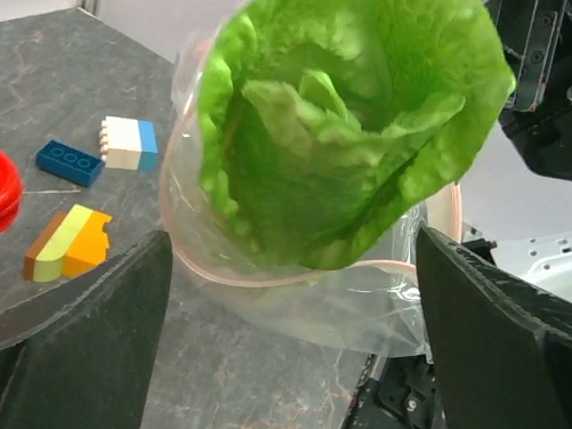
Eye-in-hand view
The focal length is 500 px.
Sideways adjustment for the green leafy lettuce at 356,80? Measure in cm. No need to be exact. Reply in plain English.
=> The lateral shift required before the jaws line up with the green leafy lettuce at 356,80 is 2 cm to the right.
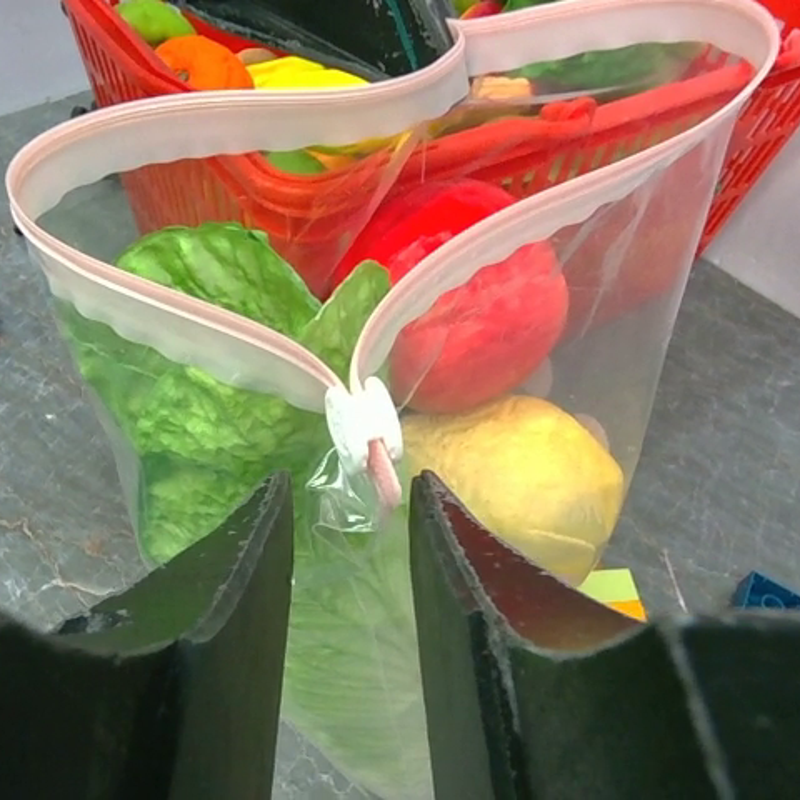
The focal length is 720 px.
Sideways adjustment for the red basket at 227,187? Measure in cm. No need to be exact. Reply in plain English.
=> The lateral shift required before the jaws line up with the red basket at 227,187 is 5 cm to the left.
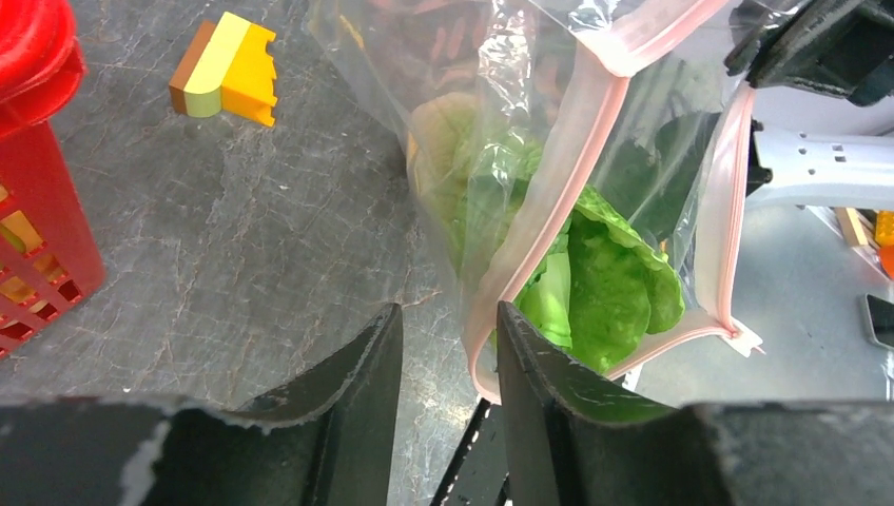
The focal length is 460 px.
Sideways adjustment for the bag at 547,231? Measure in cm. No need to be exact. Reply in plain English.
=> The lateral shift required before the jaws line up with the bag at 547,231 is 3 cm to the right.
